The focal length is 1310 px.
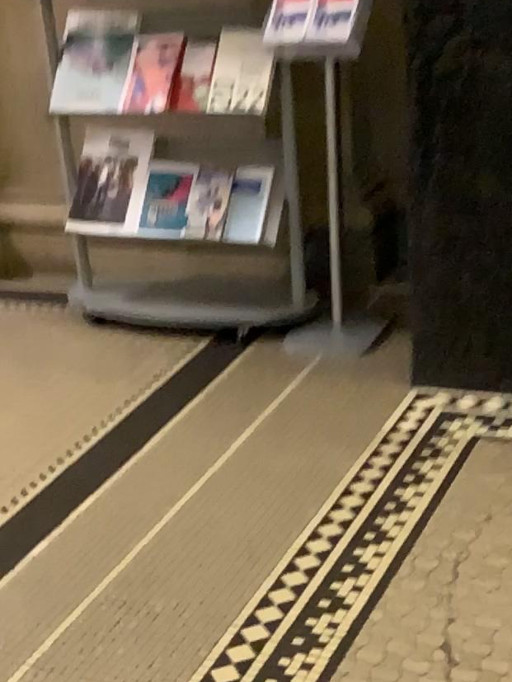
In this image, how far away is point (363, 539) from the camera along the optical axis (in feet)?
8.18

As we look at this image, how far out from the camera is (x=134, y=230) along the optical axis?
358 cm

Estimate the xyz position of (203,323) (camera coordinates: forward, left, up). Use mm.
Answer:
(3647, 148, 48)

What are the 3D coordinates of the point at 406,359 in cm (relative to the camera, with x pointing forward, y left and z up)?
(321, -36, -5)

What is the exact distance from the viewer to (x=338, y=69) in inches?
141

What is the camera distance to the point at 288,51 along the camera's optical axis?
3200mm

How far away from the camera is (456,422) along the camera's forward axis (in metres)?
2.92

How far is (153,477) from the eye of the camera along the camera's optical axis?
2811 millimetres

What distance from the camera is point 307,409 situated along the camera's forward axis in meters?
3.08

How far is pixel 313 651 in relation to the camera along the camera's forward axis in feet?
7.14

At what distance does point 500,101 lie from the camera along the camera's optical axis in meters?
2.83
